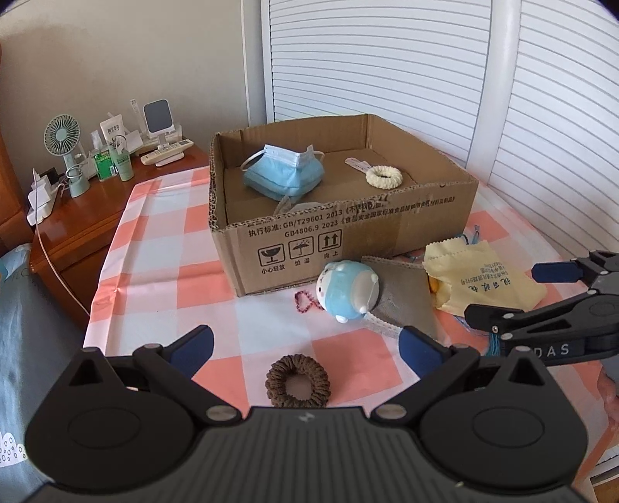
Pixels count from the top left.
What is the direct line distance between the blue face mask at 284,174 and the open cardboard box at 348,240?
approx. 11.2 centimeters
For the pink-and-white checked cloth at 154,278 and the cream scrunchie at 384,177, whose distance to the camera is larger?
the cream scrunchie
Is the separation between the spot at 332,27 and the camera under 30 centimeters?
no
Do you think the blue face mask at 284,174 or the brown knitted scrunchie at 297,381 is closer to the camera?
the brown knitted scrunchie
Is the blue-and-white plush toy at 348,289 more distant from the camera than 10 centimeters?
yes
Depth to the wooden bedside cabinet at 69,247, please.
approx. 40.8 centimeters
